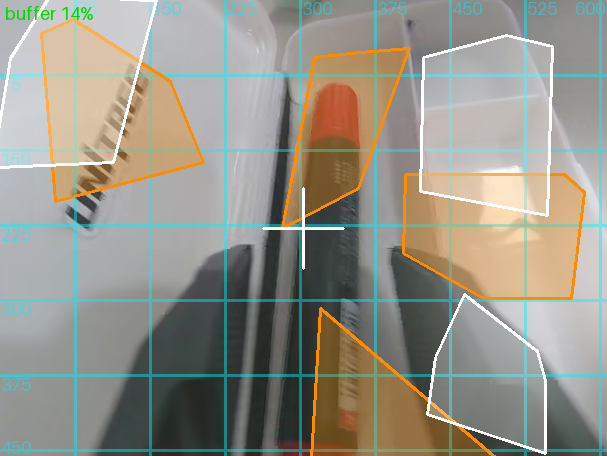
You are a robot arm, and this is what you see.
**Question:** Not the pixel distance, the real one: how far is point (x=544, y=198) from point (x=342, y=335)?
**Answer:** 0.072 metres

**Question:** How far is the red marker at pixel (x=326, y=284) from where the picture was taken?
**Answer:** 0.102 metres

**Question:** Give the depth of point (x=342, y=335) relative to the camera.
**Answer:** 0.095 metres

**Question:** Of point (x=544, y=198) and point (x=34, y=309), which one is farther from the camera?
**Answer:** Point (x=544, y=198)

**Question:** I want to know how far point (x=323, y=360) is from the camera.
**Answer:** 0.092 metres

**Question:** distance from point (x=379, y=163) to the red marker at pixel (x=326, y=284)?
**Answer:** 0.052 metres

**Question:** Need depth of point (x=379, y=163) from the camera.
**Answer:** 0.134 metres

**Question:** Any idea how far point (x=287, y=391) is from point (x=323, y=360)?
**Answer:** 0.012 metres

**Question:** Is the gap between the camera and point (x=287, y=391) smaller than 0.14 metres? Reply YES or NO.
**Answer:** YES

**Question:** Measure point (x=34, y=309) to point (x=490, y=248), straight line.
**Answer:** 0.113 metres

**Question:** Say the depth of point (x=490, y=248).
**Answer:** 0.112 metres

